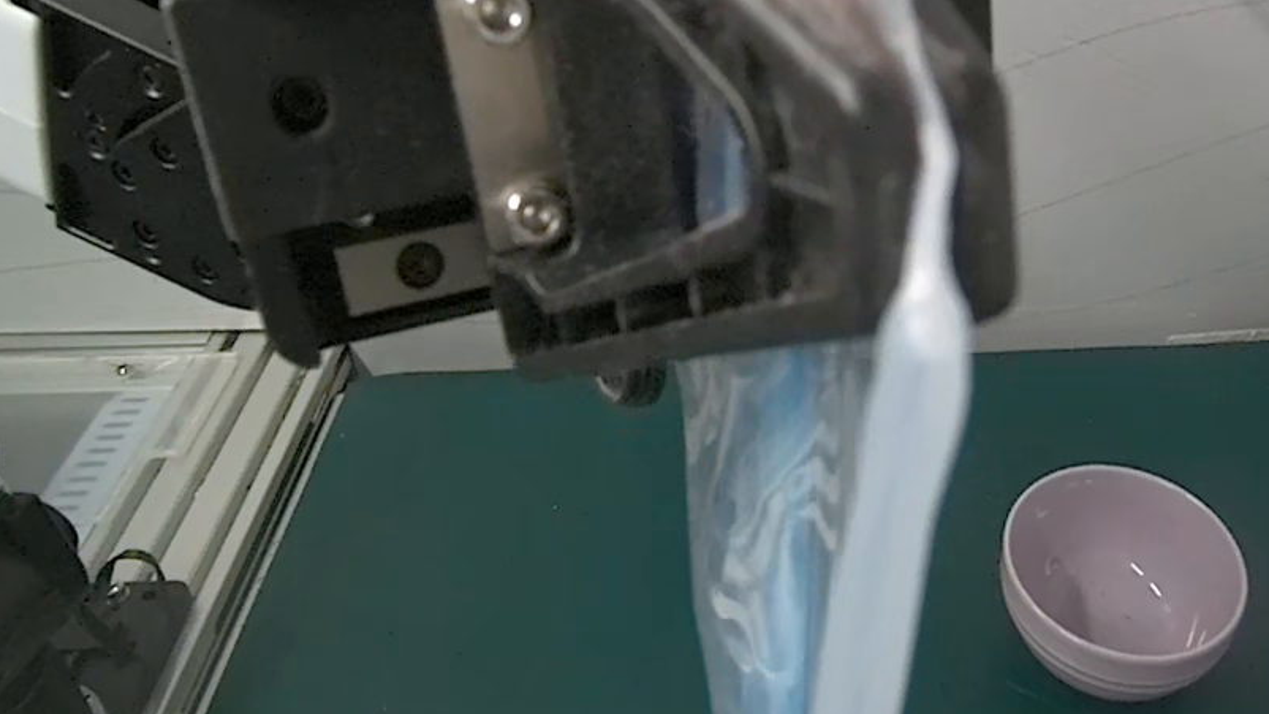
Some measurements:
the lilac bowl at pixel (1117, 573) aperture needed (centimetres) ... 12
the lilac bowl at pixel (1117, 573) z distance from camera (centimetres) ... 58
